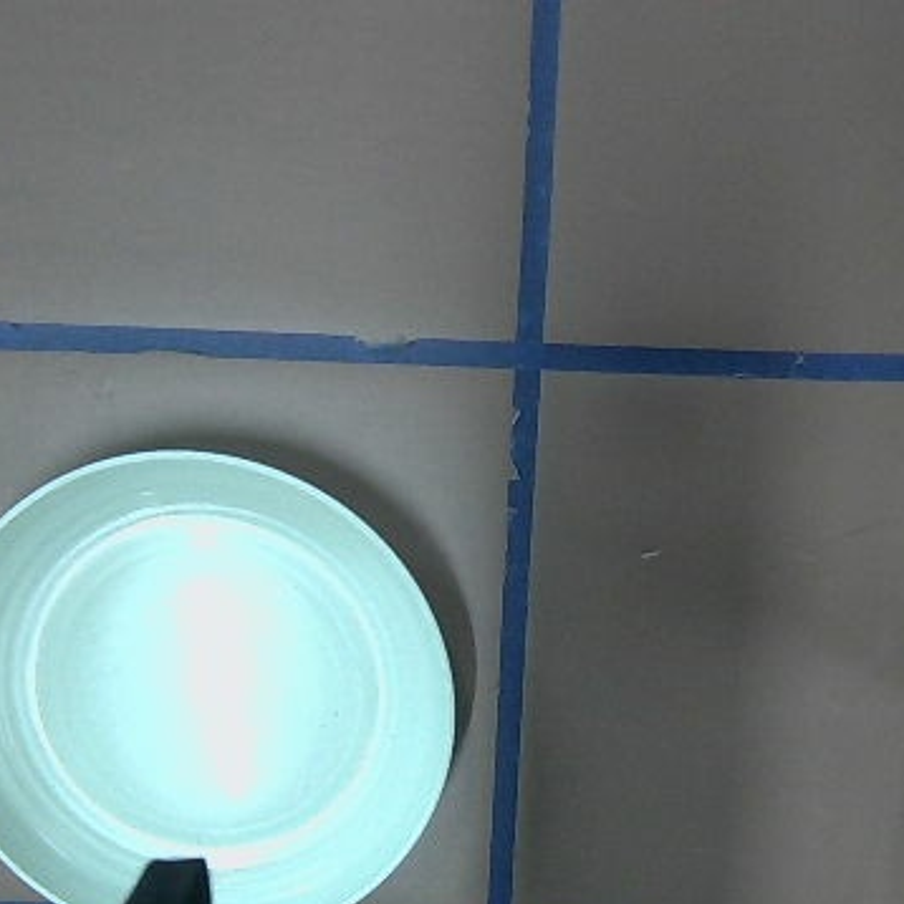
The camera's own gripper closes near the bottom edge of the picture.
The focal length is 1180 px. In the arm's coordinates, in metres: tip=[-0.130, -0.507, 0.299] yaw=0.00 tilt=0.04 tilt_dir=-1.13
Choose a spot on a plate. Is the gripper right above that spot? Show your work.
Plate: pixel (188, 662)
Going straight down, the gripper lands at: (514, 514)
Gap right in the image: about -0.127 m
Gap up in the image: about -0.055 m
Image right, in the arm's axes = (cos(yaw), sin(yaw)) = (cos(0.00), sin(0.00)) = (1.000, 0.000)
Image up, in the arm's axes = (-sin(yaw), cos(yaw)) = (0.000, 1.000)
Move = gap right * image right + gap up * image up = -0.127 * (1.000, 0.000) + (-0.055) * (0.000, 1.000) = (-0.127, -0.055) m
Target = tip + move = (-0.130, -0.507) + (-0.127, -0.055) = (-0.257, -0.562) m
Length of the move = sqrt((-0.127)^2 + (-0.055)^2) = 0.138 m
Lined up (within 0.02 m)? 0.138 >= 0.02, so no
